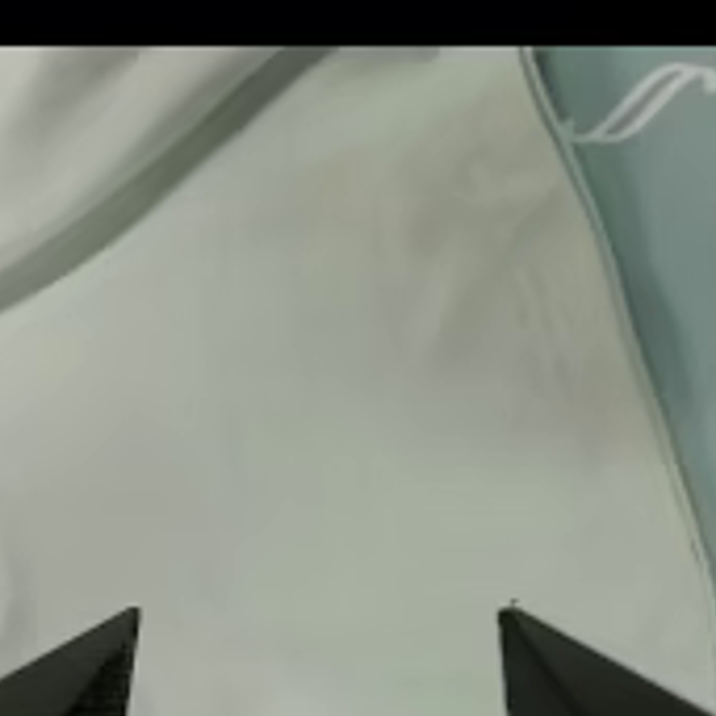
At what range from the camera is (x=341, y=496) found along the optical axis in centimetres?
28.1

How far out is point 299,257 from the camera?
0.893 feet

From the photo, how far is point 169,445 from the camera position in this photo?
1.065ft

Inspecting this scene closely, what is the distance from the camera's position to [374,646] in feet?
0.94

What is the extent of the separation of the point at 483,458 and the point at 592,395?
35 millimetres

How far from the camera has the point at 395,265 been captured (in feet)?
0.83

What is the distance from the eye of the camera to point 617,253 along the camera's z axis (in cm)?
21.7

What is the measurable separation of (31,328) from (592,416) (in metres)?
0.22

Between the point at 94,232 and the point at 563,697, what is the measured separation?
0.758ft

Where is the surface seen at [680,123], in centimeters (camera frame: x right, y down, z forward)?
(6.5, -4.7, 20.4)

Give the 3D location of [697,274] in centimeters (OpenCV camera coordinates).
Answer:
(7.1, -1.7, 20.8)

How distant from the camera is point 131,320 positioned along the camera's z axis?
1.060ft

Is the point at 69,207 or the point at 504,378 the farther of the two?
the point at 69,207

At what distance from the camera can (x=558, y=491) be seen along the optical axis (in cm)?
23.9

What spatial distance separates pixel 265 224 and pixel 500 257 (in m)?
0.07

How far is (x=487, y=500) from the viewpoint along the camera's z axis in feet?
0.82

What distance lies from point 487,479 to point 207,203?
4.64 inches

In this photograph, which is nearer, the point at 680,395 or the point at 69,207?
the point at 680,395

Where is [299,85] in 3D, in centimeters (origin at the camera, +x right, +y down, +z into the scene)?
(-1.6, -7.1, 26.0)

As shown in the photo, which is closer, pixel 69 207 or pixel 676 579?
pixel 676 579

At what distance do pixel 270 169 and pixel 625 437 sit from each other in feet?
0.40
